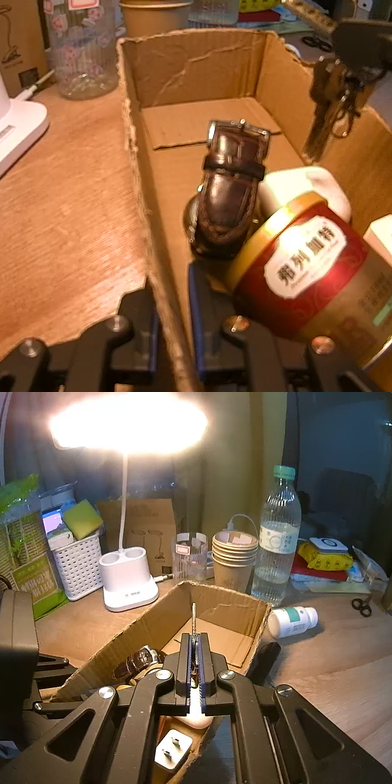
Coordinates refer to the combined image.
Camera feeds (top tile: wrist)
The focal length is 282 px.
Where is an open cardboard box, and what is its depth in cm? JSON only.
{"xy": [196, 70], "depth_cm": 20.8}
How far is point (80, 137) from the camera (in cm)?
20.3
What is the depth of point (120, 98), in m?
0.238
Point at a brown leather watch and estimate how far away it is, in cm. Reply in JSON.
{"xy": [231, 180], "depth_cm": 9.3}
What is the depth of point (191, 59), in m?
0.200
